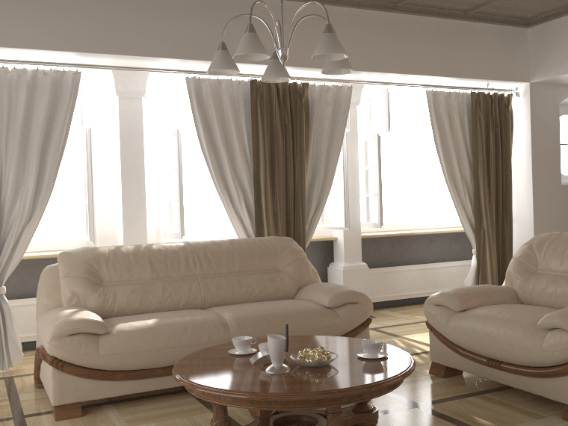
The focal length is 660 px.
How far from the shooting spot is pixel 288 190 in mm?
5712

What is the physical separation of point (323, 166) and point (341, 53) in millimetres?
2978

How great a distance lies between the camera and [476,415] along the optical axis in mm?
3490

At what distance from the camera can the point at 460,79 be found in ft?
21.2

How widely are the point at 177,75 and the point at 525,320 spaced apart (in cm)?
362

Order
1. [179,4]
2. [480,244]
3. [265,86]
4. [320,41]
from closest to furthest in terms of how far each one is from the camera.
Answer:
[320,41] → [179,4] → [265,86] → [480,244]

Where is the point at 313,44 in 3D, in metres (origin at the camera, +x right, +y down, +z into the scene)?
(0.25, -1.45, 5.68)

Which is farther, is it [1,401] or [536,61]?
[536,61]

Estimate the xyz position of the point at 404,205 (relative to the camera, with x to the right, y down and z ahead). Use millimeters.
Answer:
(1340, -79, 7347)

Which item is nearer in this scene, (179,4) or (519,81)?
(179,4)

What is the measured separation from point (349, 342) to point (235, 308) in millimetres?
1009

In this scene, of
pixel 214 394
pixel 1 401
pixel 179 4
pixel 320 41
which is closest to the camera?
pixel 214 394

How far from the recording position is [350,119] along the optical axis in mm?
6462

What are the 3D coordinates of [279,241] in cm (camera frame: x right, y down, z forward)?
(-4, 21, 503)

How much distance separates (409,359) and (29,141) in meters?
3.27

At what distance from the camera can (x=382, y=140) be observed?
7.18m

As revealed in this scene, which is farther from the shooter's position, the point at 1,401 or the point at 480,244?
the point at 480,244

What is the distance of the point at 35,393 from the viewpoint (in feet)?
13.8

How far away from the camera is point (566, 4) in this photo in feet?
20.0

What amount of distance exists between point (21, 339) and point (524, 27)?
558 centimetres

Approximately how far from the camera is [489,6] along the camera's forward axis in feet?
19.7

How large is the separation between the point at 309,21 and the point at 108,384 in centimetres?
344

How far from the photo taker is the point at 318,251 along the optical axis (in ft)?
22.0
